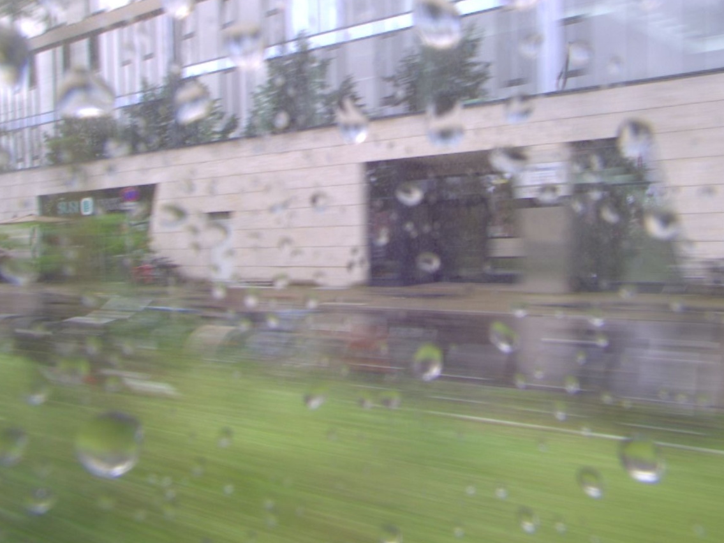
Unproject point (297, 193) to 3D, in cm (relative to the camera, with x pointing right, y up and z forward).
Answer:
(-208, 245, 2038)

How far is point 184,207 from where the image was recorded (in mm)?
23453

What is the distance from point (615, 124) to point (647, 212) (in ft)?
8.99

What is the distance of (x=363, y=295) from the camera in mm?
17623

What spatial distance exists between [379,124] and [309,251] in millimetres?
4505

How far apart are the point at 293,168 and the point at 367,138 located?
2989 mm

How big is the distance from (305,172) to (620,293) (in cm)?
1023

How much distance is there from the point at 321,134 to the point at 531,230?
7690 millimetres

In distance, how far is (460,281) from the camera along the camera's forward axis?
21599 millimetres

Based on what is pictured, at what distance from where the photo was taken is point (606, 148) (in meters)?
15.0

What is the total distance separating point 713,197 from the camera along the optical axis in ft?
44.9

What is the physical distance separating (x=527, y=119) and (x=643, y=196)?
11.2 ft

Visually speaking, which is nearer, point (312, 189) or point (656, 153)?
point (656, 153)

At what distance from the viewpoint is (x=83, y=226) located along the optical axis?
14.7 feet

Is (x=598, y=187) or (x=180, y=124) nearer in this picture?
(x=598, y=187)

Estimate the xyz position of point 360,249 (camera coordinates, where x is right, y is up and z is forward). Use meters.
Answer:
(-0.06, 0.66, 19.08)

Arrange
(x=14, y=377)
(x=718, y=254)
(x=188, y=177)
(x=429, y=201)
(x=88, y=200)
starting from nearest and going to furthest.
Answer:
(x=88, y=200), (x=14, y=377), (x=718, y=254), (x=429, y=201), (x=188, y=177)

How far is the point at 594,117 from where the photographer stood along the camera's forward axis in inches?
593

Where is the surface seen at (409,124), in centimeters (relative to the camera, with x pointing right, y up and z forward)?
(138, 408, 1789)

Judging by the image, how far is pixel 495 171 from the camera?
18.9m

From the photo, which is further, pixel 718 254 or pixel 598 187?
pixel 598 187

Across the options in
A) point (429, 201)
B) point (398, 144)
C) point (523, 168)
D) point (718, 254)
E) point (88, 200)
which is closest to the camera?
point (88, 200)

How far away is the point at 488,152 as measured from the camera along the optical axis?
16.6 metres
